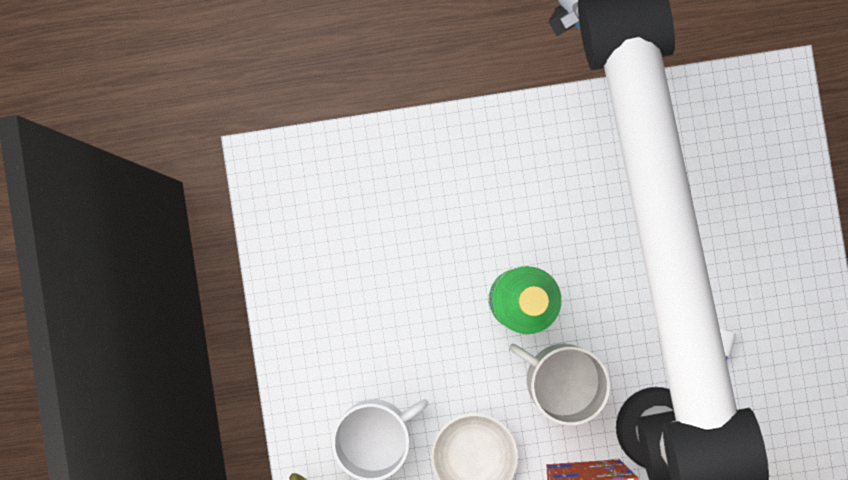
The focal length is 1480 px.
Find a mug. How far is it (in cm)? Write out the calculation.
Location: (373, 438)
Edge pixels: (341, 417), (408, 446)
Size in the image = √((408 − 341)² + (446 − 417)²) = 73 px
Actual size ≈ 9.0 cm
Distance = focal length × actual size ÷ size in the image = 1480 × 9.0 ÷ 73 = 182.5 cm
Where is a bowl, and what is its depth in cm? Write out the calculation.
Location: (474, 450)
Edge pixels: (432, 446), (515, 446)
Size in the image = 515 − 432 = 83 px
Actual size ≈ 10.1 cm
Distance = focal length × actual size ÷ size in the image = 1480 × 10.1 ÷ 83 = 180.1 cm
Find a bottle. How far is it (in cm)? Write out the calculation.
Location: (525, 299)
Edge pixels: (488, 300), (561, 300)
Size in the image = 561 − 488 = 73 px
Actual size ≈ 8.2 cm
Distance = focal length × actual size ÷ size in the image = 1480 × 8.2 ÷ 73 = 166.2 cm
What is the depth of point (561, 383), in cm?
182.3
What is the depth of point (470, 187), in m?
1.84
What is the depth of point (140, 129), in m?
2.45
